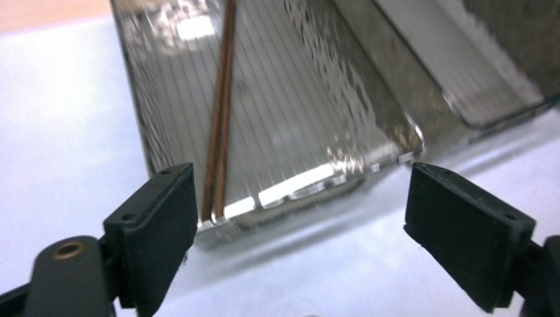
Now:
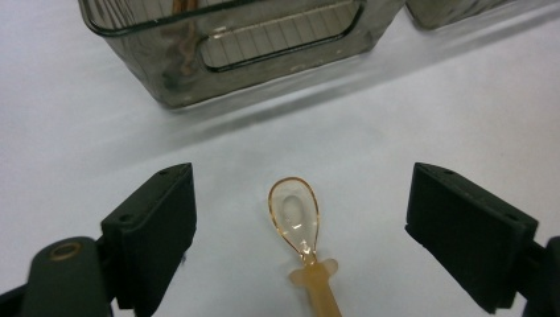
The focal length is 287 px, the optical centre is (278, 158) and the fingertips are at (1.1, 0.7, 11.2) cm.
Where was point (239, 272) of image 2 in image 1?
out of view
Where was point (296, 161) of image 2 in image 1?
[312, 293]
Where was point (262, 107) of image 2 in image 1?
[281, 242]
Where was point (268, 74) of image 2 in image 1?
[285, 213]
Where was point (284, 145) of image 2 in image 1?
[301, 278]
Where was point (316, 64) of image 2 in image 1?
[325, 201]
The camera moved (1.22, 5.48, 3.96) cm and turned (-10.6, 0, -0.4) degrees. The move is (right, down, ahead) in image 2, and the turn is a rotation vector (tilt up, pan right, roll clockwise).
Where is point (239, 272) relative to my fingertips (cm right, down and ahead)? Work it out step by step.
Same point in image 1: out of view, so can't triangulate
Depth: about 15.9 cm
Right of the camera = (x - centre x) * depth / focal length = (239 - 278) * 15.9 / 287 = -2.2 cm
Down from the camera = (y - centre y) * depth / focal length = (272 - 158) * 15.9 / 287 = 6.3 cm
From the fingertips = (right, down, depth) - fingertips = (-2.2, 6.3, 15.9) - (1.1, 0.7, 11.2) = (-3.3, 5.6, 4.7) cm
Between the fingers? no
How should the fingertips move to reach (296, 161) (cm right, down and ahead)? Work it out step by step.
Same point in image 1: (312, 293)
Lens distortion: small
Corrected for the turn = (312, 293) rotated by (10.6, 0, 0.4) degrees = (309, 233)
Disparity in y = 233 - 161 = 72 px
Pixels from centre = 233 - 158 = 75 px
Depth = (focal length * move down - pixels from centre * move ahead) / disparity = (287 * 5.48 - 75 * 3.96) / 72 = (1572.76 - 297) / 72 = 1275.76 / 72 = 17.7 cm
Right of the camera = (x - centre x) * depth / focal length = (296 - 278) * 17.7 / 287 = 1.1 cm
Down from the camera = (y - centre y) * depth / focal length = (161 - 158) * 17.7 / 287 = 0.2 cm
From the fingertips = (right, down, depth) - fingertips = (1.1, 0.2, 17.7) - (1.1, 0.7, 11.2) = (0.0, -0.5, 6.5) cm
Between the fingers? no
